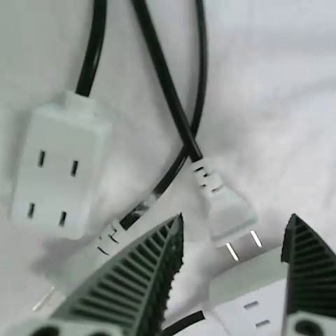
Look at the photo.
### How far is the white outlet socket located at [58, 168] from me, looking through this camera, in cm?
About 12.6 cm from the camera.

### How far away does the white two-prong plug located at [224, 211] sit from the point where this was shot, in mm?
Roughly 147 mm.

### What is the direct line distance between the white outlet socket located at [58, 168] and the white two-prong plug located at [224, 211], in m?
My estimate is 0.073 m.

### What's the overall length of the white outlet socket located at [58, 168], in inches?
I make the white outlet socket located at [58, 168] about 2.3 in.

